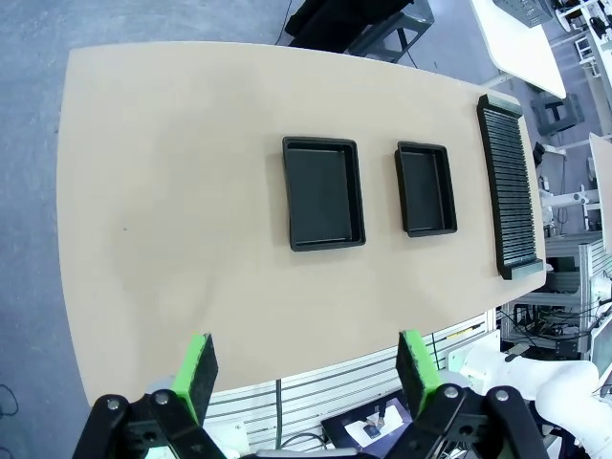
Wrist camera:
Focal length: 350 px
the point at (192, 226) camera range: 50.9 cm.
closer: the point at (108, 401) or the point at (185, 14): The point at (108, 401).
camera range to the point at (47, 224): 110.1 cm.
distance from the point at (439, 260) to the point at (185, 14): 154.3 cm.
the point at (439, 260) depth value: 70.2 cm.
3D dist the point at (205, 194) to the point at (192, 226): 5.3 cm.
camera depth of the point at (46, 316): 107.7 cm.
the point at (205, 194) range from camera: 51.9 cm.
